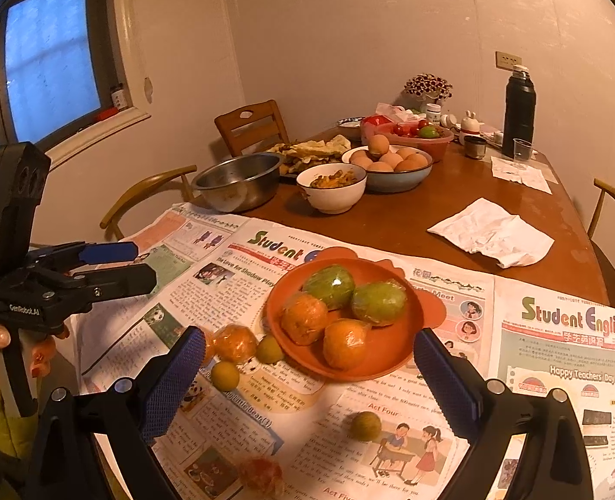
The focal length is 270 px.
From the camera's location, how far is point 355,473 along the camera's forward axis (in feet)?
0.45

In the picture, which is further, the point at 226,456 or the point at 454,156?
the point at 454,156

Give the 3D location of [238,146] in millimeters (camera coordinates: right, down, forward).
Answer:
(-320, -484, 1137)

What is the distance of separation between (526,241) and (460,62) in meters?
0.92

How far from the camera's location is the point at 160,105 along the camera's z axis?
3.038ft

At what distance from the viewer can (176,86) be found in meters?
0.95

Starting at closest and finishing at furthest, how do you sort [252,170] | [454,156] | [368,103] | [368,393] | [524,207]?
[368,393] < [524,207] < [252,170] < [454,156] < [368,103]

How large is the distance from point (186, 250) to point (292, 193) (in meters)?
0.23

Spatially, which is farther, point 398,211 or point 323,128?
point 323,128

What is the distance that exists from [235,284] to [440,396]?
0.913 feet

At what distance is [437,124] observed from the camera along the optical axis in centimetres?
74.1

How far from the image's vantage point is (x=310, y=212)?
1.468 feet

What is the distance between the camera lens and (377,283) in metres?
0.24

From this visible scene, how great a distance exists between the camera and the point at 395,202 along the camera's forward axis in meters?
0.44

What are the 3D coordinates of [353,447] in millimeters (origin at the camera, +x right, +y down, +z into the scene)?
(34, 147, 155)

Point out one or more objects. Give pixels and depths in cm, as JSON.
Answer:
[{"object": "small reddish wrapped fruit", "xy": [261, 472], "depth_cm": 12.8}, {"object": "orange plate", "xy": [394, 353], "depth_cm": 20.9}]

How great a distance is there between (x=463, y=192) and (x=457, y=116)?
731mm

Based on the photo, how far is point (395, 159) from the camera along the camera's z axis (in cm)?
47.1
